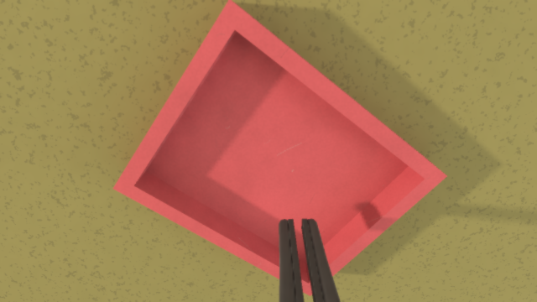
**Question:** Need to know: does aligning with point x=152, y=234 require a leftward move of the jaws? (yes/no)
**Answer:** Yes

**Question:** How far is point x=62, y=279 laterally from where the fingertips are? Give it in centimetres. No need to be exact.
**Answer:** left by 11

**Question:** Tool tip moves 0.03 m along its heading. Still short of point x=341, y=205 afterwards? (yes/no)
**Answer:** No

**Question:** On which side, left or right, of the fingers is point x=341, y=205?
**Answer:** right

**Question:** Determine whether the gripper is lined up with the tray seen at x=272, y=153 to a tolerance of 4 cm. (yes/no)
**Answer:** Yes

